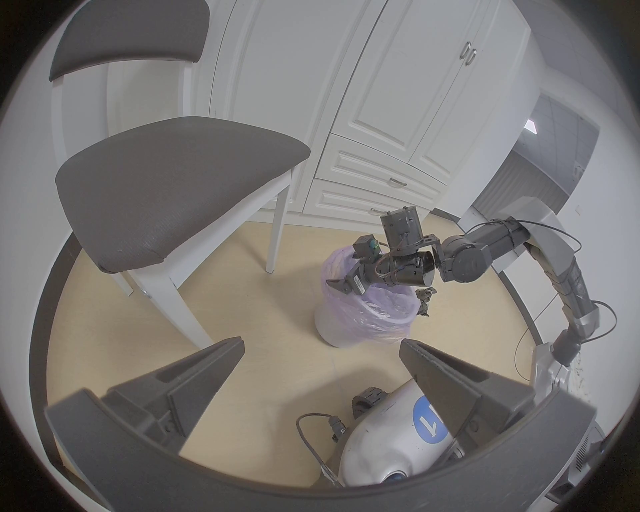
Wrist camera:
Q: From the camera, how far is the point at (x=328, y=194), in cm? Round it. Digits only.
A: 74
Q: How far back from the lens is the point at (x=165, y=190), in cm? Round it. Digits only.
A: 11
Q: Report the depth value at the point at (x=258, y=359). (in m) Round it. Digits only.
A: 0.41
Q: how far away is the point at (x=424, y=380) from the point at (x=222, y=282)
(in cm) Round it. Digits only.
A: 59
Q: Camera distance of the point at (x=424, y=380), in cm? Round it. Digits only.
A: 7
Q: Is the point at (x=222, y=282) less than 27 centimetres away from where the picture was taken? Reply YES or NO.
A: NO
